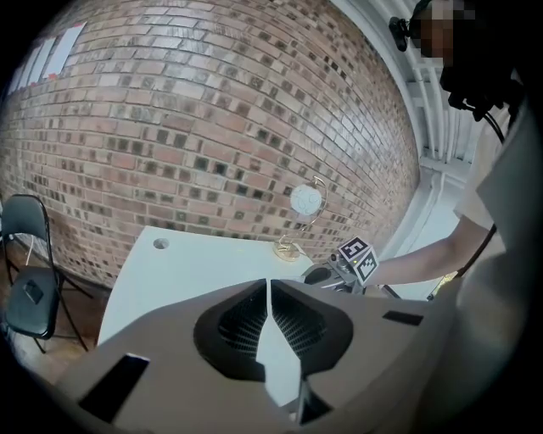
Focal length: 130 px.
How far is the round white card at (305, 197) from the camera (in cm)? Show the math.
Actual span ≈ 11.6 cm
Edge pixels: (299, 212), (311, 187)
Apparent span = √((311 − 299)² + (212 − 187)²) = 28 px
Distance = focal length × actual span ÷ apparent span = 130 × 11.6 ÷ 28 = 53.9 cm
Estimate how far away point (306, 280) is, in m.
0.259
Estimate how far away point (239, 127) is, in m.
0.424
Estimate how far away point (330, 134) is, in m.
0.562
